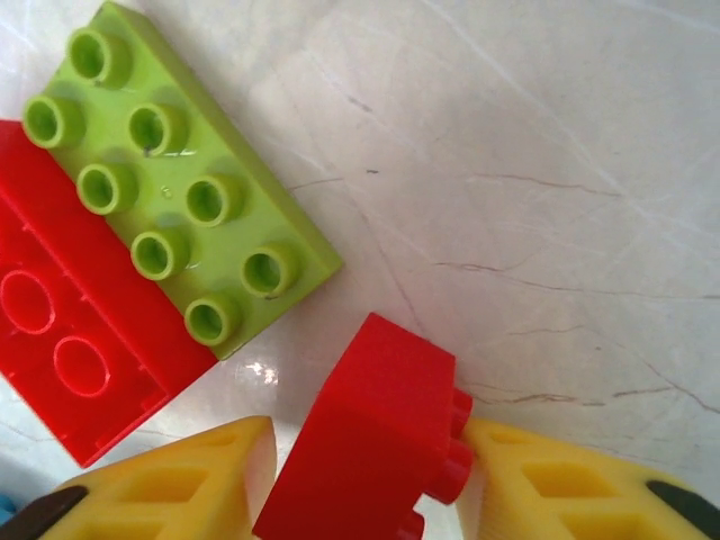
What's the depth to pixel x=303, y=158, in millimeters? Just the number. 85
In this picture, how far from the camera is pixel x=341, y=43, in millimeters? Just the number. 78
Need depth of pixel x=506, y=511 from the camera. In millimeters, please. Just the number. 60
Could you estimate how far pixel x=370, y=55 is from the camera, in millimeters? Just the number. 78
